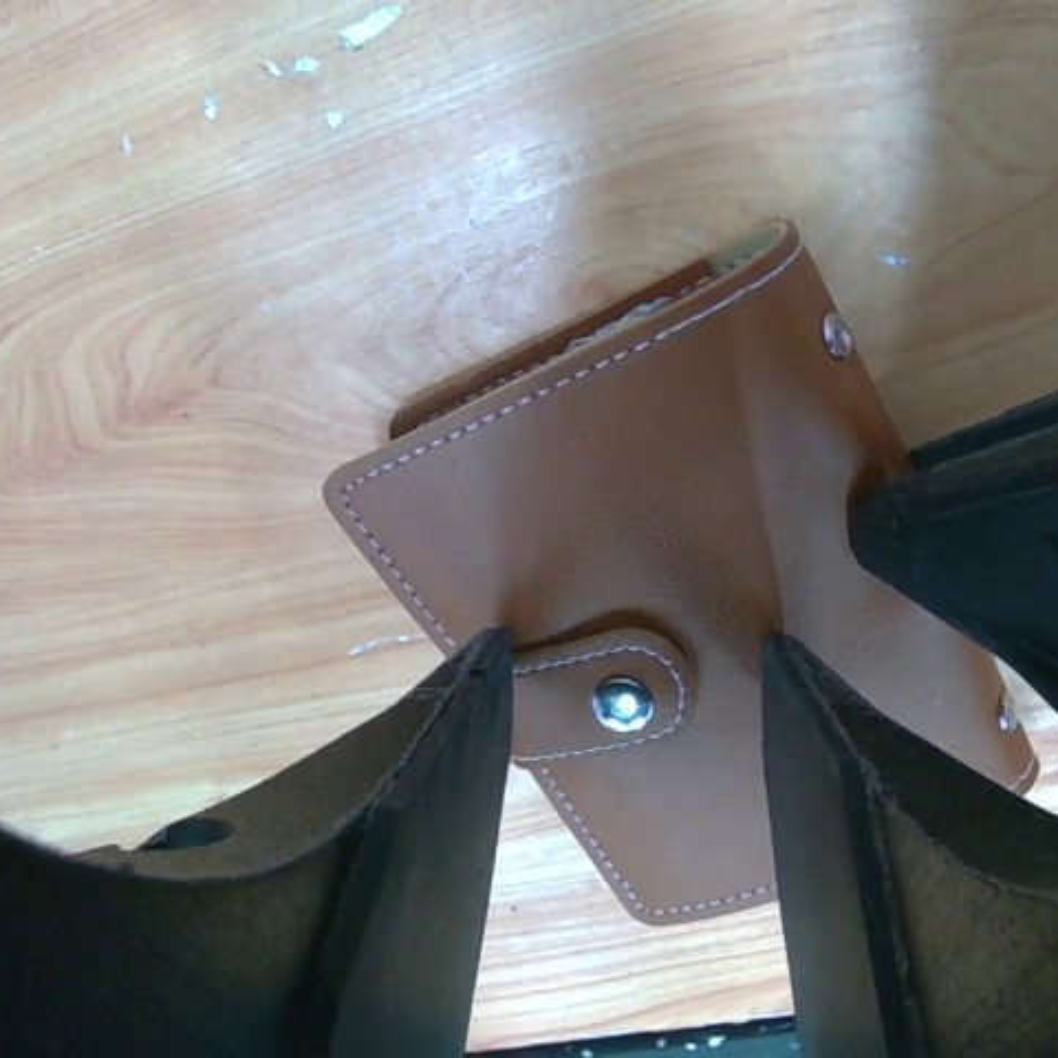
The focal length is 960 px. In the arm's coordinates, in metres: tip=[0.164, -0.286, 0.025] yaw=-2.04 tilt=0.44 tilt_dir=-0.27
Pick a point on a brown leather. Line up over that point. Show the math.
Brown leather: at (598, 505)
Spot straight below the gripper: (636, 650)
Offset right in the picture ≈ -0.006 m
Offset up in the picture ≈ 0.024 m
Picture right, in the arm's axes = (cos(yaw), sin(yaw)) = (cos(-2.04), sin(-2.04)) = (-0.452, -0.892)
Picture up, in the arm's axes = (-sin(yaw), cos(yaw)) = (0.892, -0.452)
Move = offset right × picture right + offset up × picture up = -0.006 × (-0.452, -0.892) + 0.024 × (0.892, -0.452) = (0.024, -0.005) m
Target = tip + move = (0.164, -0.286) + (0.024, -0.005) = (0.188, -0.291) m
Distance to move = √(0.024² + (-0.005)²) = 0.025 m
Lined up already (within 0.02 m)? 0.025 ≥ 0.02, so no
